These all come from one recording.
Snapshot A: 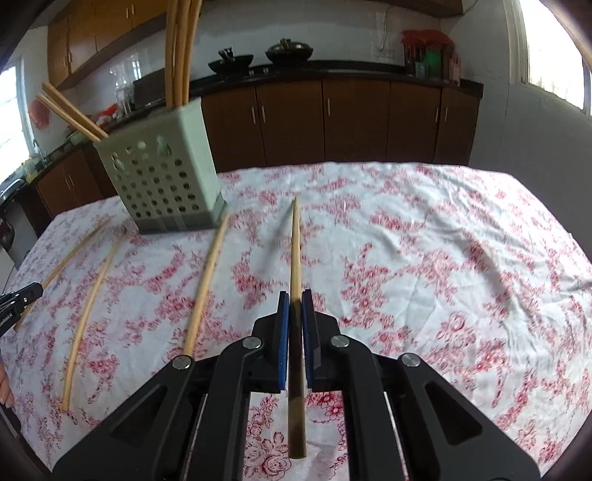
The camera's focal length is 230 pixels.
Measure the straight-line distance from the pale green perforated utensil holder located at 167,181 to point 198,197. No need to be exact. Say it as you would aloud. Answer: four centimetres
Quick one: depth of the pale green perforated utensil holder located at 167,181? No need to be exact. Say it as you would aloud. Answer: twenty-one centimetres
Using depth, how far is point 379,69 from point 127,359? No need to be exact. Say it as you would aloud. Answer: two hundred nine centimetres
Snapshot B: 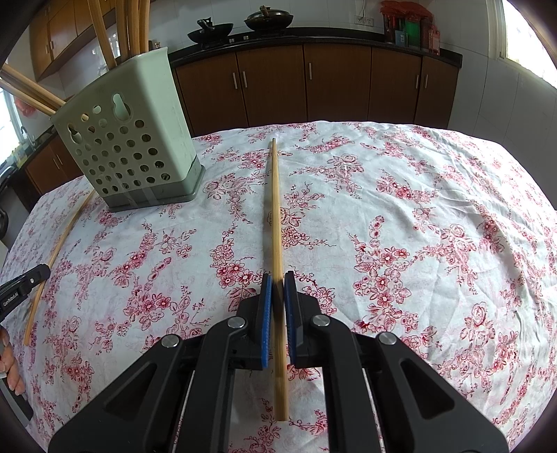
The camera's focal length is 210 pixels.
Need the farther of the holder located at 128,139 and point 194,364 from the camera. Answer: the holder located at 128,139
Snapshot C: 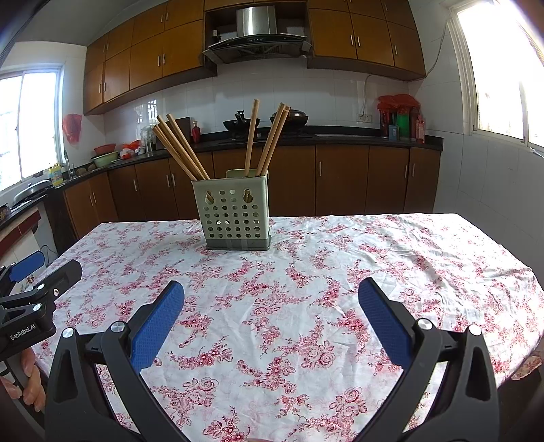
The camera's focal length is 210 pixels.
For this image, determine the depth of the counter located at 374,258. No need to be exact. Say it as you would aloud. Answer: thirty-five centimetres
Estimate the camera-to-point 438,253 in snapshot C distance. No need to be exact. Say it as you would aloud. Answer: thirty-three centimetres
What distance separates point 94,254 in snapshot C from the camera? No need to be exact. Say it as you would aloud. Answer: thirty-eight centimetres
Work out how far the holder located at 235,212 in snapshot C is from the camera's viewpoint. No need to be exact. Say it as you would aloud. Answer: thirty-seven centimetres
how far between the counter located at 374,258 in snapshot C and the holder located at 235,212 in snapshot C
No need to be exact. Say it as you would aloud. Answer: twenty-seven centimetres
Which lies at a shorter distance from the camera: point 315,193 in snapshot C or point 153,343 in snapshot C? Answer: point 153,343 in snapshot C
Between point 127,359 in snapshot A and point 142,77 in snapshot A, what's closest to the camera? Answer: point 127,359 in snapshot A
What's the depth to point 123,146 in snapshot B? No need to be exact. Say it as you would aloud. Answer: fourteen centimetres
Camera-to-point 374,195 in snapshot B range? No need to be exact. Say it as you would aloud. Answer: eighteen centimetres
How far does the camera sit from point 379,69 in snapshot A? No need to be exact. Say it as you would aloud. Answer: one hundred thirty-seven centimetres
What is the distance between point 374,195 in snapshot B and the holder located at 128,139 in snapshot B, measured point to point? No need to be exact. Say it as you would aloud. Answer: twenty-two centimetres
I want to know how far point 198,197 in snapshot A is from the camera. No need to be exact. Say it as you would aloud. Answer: twenty-three centimetres
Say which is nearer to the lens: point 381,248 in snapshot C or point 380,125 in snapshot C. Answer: point 381,248 in snapshot C
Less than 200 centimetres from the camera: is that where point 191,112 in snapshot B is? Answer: yes
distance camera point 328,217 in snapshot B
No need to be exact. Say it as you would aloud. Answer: sixteen centimetres
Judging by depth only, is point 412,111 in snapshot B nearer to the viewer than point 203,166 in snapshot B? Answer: no
